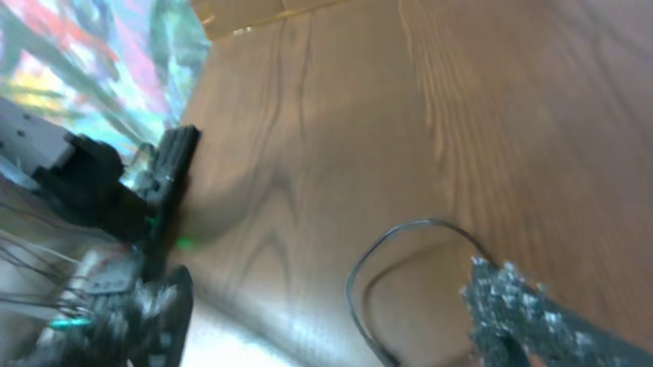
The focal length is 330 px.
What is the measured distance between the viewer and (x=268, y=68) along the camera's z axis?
66.7cm

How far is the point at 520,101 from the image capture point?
429mm

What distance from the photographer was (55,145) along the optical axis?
35.5 cm

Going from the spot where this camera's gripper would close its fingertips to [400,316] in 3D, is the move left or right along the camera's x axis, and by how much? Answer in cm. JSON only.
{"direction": "right", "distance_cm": 7.4}

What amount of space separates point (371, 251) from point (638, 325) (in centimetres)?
22.6

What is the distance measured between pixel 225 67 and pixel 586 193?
0.672 metres

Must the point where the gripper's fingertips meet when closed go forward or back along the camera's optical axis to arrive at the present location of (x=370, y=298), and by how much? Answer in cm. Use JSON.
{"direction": "forward", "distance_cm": 24.1}

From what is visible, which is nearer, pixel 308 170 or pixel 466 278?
pixel 466 278

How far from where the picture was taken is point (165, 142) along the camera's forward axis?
580 mm

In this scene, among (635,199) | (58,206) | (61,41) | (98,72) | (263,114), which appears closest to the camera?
(635,199)

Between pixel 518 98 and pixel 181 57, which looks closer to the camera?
pixel 518 98

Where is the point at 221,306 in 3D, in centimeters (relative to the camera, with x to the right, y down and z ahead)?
(-11.7, 14.3, 38.1)

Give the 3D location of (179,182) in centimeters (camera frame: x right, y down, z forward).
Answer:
(-22.6, 0.1, 51.7)

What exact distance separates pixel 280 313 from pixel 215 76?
0.549m

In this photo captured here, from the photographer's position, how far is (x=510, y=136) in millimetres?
403

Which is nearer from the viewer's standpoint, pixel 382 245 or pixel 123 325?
pixel 123 325

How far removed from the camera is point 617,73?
16.15 inches

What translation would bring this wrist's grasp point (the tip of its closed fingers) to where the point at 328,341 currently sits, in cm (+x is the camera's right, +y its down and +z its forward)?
(0.5, 12.1, 22.9)

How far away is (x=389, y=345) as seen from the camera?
30.5cm

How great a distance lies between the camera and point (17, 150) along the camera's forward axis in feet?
1.083

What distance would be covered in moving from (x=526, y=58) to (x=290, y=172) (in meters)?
0.378

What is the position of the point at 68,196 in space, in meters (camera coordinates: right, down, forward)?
(-0.281, 0.016, 0.362)

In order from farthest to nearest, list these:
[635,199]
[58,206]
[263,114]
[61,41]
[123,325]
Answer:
[61,41] > [263,114] > [58,206] > [635,199] > [123,325]

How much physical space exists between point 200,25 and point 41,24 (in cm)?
42.0

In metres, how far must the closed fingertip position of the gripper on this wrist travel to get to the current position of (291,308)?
0.281

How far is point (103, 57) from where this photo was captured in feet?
2.990
